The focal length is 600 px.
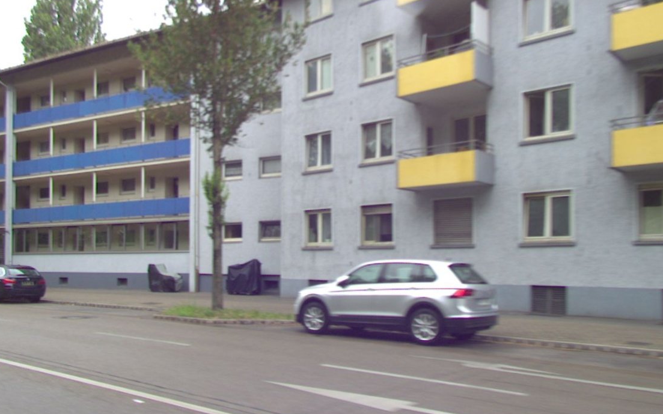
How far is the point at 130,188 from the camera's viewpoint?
3133 centimetres

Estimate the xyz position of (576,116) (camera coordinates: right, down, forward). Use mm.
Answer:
(6316, -2253, 15934)

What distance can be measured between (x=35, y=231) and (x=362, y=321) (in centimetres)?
2642

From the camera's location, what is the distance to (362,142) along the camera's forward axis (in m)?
20.6

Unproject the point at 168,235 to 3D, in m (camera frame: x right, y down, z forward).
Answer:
(-8.20, 1.39, 29.73)

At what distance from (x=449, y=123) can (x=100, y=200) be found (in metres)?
20.5

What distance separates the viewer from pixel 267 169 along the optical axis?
25.4 metres

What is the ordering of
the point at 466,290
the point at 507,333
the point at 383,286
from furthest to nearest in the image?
the point at 507,333, the point at 383,286, the point at 466,290

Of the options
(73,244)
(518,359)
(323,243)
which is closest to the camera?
(518,359)

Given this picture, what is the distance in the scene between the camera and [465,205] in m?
17.9

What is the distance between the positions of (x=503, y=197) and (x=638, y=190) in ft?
11.2

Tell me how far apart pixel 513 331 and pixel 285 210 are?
11.3 metres

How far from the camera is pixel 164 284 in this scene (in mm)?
26365

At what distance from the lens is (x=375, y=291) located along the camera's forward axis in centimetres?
1192

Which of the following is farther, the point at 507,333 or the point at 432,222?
the point at 432,222

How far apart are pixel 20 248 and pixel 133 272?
12472 millimetres

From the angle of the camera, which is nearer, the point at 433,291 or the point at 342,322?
the point at 433,291

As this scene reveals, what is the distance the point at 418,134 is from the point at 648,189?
6.76 meters

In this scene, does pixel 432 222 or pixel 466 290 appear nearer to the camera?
pixel 466 290

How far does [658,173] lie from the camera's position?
1455 centimetres

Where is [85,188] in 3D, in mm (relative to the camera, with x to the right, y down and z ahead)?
(-13506, -956, 32542)

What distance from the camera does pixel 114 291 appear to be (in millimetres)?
29077

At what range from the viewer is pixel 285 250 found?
885 inches
